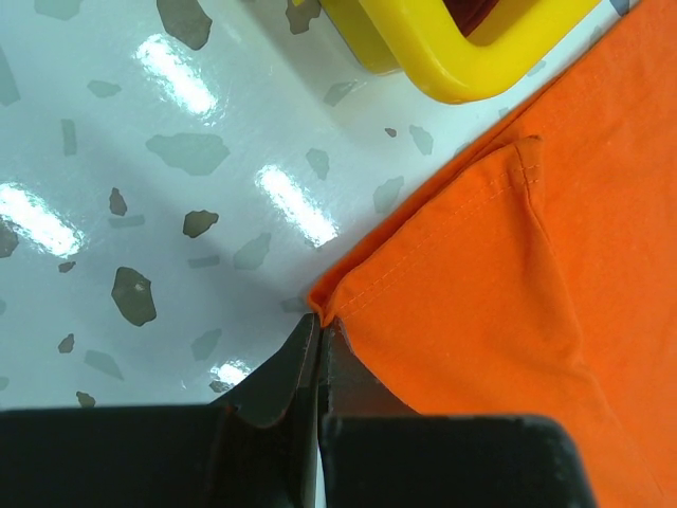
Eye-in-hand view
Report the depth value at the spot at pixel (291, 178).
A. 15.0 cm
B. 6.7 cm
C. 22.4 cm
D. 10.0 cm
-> A
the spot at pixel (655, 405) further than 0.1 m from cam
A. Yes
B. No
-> A
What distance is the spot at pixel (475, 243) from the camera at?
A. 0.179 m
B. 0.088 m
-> A
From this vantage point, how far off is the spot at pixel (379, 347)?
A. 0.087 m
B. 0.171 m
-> B
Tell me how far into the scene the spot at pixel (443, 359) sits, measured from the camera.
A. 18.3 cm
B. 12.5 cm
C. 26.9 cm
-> A
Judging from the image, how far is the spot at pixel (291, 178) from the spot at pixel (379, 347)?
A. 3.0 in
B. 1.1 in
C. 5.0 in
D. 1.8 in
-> A
